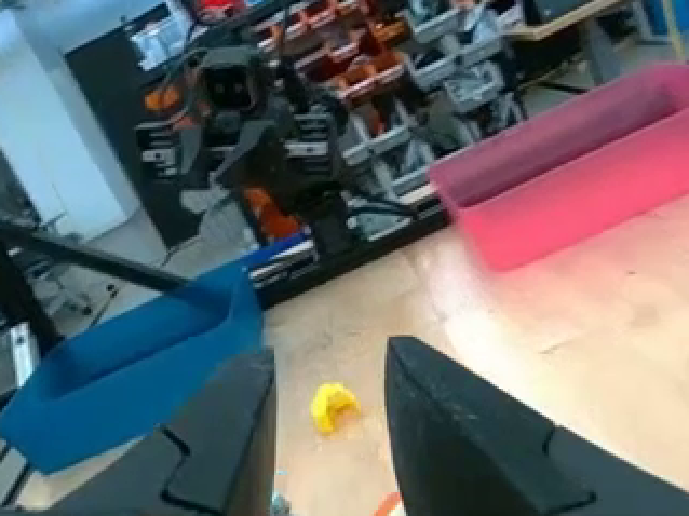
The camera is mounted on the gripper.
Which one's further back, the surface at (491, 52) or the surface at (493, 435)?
That would be the surface at (491, 52).
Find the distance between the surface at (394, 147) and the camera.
Roughly 244.7 cm from the viewpoint.
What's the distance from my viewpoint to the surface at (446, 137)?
242.6 cm.
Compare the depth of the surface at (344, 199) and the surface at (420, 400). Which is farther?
The surface at (344, 199), by depth.
